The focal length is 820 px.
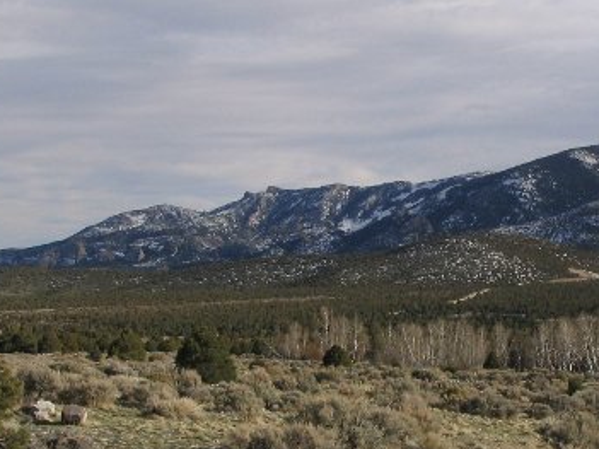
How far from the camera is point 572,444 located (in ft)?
54.1

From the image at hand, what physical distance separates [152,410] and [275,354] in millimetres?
48178

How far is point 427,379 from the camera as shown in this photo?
3596 cm

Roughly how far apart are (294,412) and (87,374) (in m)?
6.84

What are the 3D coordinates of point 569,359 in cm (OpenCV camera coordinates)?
(2461, 1234, 7363)

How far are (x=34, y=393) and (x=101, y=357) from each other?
1933 cm

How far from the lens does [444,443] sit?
620 inches

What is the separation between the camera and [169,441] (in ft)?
52.8

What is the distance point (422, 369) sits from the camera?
40.4 m

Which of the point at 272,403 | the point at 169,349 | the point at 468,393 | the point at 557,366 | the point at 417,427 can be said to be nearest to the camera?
the point at 417,427

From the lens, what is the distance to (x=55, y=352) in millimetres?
47128

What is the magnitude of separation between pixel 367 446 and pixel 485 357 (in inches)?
2454

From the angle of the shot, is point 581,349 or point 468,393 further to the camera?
point 581,349

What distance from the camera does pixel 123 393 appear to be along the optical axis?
2208cm

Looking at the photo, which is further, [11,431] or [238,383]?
[238,383]

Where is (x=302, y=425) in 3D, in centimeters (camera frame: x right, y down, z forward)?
(6, 339, 1369)

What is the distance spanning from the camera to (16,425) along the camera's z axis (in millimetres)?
16261

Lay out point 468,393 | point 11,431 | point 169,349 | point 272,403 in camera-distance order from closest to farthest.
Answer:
point 11,431 → point 272,403 → point 468,393 → point 169,349

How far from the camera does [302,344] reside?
77.7 meters

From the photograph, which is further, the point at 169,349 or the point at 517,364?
the point at 517,364

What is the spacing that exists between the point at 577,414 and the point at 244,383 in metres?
10.8

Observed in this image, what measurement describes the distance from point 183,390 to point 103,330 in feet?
180

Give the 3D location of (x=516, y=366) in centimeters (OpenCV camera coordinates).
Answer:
(2057, 1348, 7670)
